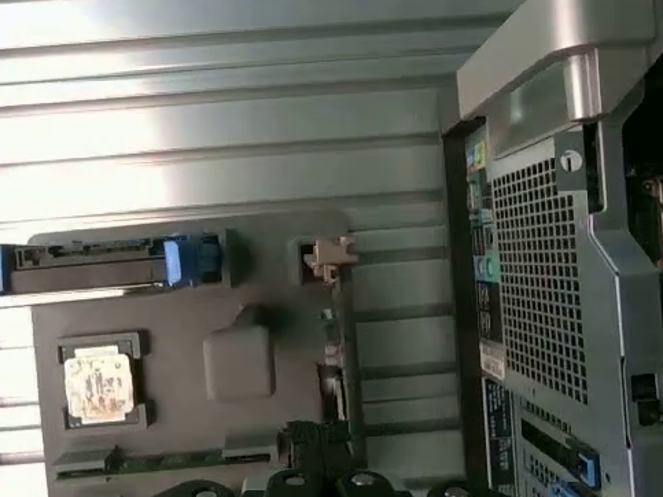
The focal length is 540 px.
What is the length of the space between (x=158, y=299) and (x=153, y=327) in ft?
0.062

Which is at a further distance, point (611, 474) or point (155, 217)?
point (155, 217)

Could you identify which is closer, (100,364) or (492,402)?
(100,364)

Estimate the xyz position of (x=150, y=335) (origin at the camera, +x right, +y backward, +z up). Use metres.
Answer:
(-0.122, -0.354, -0.059)

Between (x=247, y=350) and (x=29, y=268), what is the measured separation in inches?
3.72

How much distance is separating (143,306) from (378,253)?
16.4 centimetres

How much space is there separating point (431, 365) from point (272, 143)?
0.620ft

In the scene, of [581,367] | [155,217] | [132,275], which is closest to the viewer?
[132,275]

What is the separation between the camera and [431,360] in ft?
1.243

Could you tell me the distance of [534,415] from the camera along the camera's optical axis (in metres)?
0.336

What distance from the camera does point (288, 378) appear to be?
1.183 feet

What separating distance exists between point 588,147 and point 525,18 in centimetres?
6.3

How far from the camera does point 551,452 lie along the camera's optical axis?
32.0 cm

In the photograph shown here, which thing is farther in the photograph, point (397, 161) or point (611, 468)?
point (397, 161)

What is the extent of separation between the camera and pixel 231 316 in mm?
360

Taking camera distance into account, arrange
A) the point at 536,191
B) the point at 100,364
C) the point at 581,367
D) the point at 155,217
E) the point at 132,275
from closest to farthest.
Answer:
the point at 132,275
the point at 581,367
the point at 536,191
the point at 100,364
the point at 155,217

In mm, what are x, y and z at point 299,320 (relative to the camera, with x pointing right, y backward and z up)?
(-22, -363, -48)

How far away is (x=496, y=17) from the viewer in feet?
1.255

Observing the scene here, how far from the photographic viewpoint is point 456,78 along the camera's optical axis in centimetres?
33.3

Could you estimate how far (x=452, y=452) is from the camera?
0.379 m

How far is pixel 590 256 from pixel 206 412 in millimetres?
252

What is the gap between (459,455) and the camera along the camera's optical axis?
1.244 ft

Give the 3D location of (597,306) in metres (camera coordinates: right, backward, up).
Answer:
(0.108, -0.228, -0.024)
